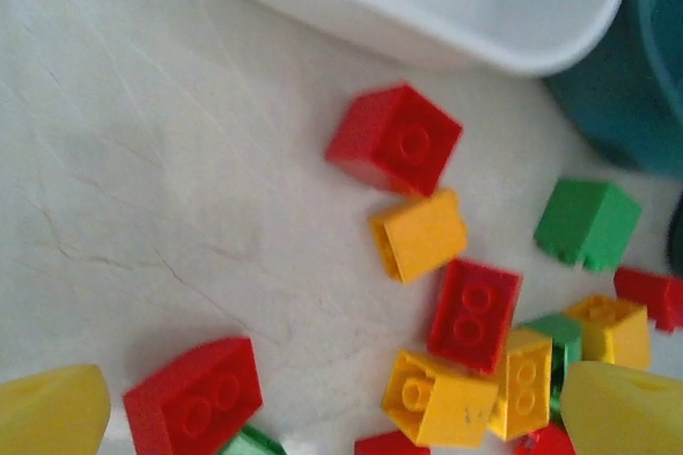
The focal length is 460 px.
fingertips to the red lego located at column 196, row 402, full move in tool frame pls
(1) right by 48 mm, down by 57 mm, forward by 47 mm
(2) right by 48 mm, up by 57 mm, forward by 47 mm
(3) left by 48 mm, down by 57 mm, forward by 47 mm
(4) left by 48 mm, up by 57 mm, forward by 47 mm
3
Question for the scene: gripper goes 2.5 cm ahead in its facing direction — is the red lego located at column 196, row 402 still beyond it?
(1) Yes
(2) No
1
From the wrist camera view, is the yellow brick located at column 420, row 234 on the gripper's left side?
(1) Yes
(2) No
2
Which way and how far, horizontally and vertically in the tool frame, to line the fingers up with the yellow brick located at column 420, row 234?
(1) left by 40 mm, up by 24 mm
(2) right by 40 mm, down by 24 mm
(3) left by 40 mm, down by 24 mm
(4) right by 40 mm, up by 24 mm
2
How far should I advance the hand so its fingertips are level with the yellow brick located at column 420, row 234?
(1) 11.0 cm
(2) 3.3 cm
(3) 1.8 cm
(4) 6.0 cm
1
